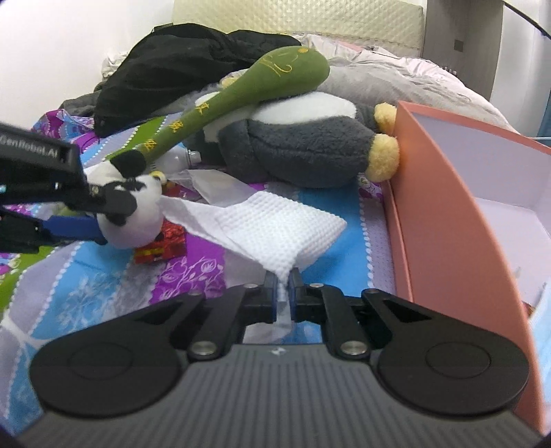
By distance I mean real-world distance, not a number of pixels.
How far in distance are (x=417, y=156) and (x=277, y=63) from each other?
20.5 centimetres

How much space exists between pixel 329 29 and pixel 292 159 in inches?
66.04

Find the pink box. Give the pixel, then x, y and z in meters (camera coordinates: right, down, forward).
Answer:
(448, 213), at (0.099, 0.000, 0.128)

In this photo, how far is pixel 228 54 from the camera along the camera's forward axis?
1.667ft

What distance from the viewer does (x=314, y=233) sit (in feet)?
0.524

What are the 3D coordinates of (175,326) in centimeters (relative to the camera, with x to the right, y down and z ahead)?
(-2.9, 3.2, 6.3)

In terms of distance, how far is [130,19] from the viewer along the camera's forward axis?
4.242ft

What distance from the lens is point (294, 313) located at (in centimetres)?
9.5

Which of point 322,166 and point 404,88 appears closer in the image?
point 322,166

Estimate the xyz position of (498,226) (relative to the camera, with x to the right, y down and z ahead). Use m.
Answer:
(0.300, 0.019, 0.255)

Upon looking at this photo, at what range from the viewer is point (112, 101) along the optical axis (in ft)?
1.470

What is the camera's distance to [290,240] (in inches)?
6.00

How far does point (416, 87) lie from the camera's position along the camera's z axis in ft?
1.609

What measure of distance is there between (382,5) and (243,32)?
4.121 feet

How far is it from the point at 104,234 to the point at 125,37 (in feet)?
6.775

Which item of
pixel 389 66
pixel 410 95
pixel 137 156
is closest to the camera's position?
pixel 137 156

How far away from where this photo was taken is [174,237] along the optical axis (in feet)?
0.756

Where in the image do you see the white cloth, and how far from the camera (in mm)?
(276,227), 162 mm

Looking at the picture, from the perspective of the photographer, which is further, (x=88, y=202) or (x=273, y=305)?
(x=88, y=202)
